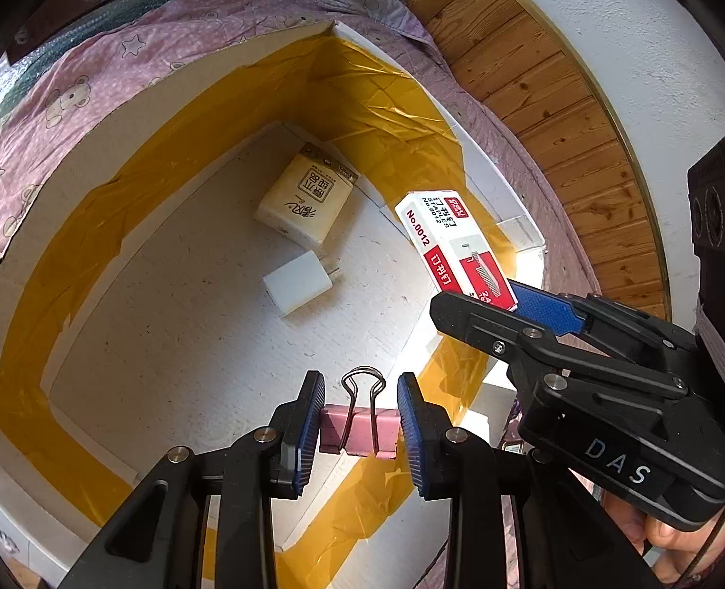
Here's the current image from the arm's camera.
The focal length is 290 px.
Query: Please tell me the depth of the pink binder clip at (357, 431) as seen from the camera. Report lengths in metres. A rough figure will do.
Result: 0.10 metres.
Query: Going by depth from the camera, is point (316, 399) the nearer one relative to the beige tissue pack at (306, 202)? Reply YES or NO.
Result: YES.
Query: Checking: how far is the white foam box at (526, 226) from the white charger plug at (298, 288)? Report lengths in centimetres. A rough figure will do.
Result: 16 centimetres.
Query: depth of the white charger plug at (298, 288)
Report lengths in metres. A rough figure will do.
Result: 0.19 metres.
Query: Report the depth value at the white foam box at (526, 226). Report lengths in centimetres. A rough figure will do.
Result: 18 centimetres.
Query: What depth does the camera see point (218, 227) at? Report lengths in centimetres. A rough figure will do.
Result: 18 centimetres.
